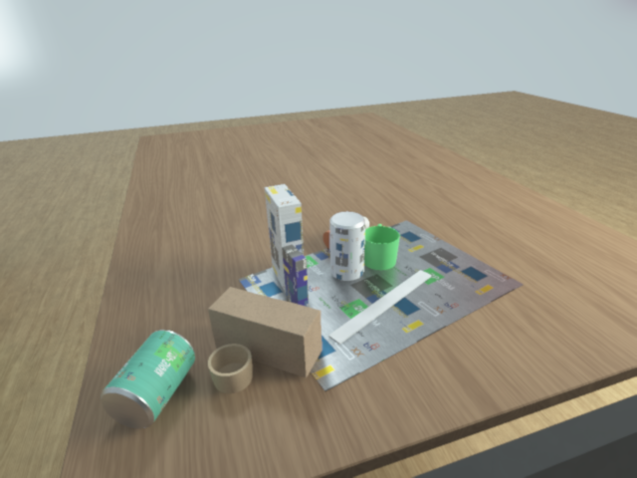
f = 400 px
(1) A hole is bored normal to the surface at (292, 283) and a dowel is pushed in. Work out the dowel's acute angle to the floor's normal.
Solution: roughly 90 deg
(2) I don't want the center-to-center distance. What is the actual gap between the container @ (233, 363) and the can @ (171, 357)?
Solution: roughly 2.5 cm
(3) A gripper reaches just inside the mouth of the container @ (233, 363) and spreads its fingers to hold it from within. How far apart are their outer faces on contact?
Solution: roughly 5.2 cm
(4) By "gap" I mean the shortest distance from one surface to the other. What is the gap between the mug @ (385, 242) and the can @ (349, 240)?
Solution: roughly 1.1 cm
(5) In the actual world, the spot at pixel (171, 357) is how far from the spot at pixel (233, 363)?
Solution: roughly 9.8 cm
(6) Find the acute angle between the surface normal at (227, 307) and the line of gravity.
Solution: roughly 0 deg
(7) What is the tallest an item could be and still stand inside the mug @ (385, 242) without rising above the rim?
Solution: roughly 5.7 cm
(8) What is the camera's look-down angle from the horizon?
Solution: roughly 30 deg
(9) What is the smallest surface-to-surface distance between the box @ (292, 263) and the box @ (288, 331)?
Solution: roughly 5.4 cm
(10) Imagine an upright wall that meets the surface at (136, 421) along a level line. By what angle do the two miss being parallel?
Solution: roughly 0 deg
